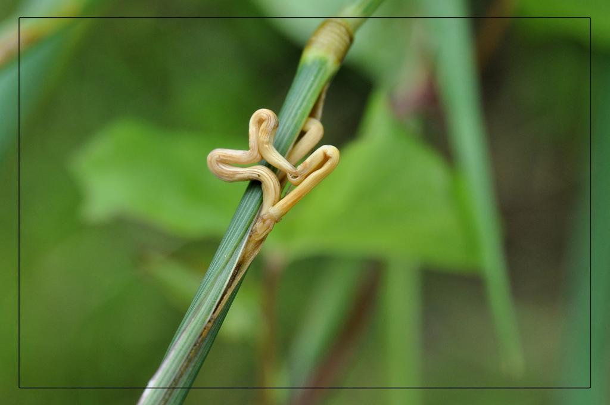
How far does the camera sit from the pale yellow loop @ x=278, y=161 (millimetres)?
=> 114
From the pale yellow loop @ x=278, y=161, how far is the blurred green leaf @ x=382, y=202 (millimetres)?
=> 73
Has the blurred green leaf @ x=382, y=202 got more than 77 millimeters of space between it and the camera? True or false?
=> true
